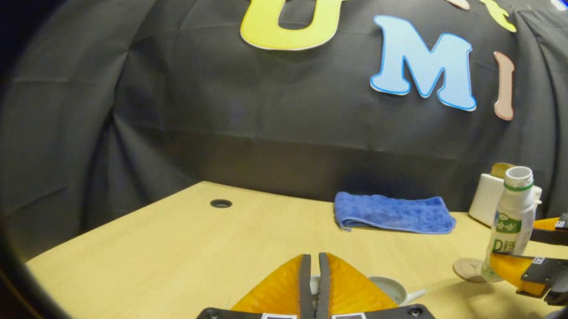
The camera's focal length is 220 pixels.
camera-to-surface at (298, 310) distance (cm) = 7.3
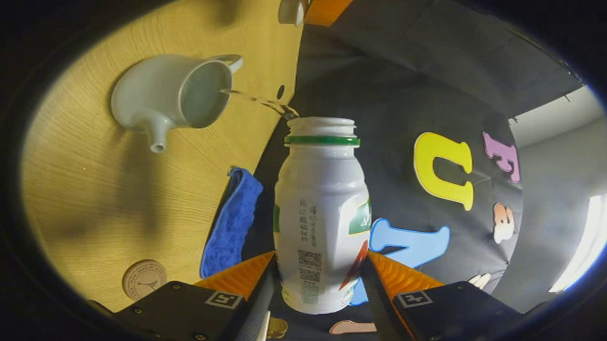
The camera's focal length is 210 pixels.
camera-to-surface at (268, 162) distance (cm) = 54.1
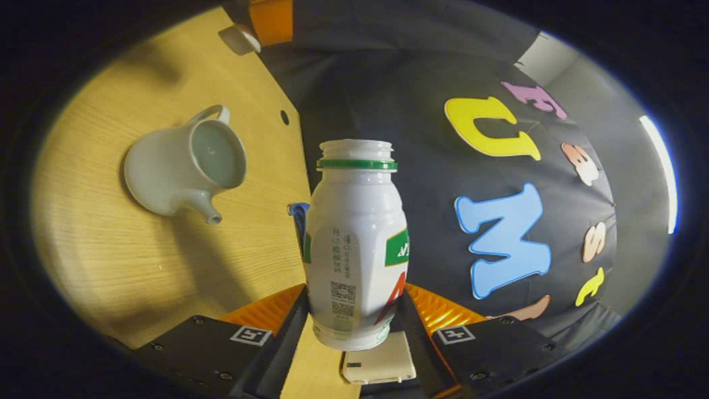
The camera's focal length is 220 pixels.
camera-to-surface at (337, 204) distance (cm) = 9.8
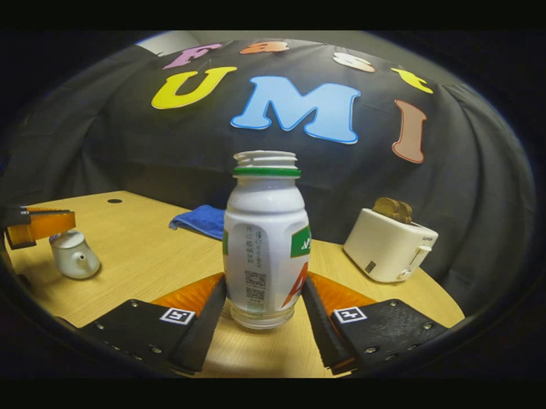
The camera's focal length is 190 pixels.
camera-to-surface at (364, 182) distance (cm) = 48.4
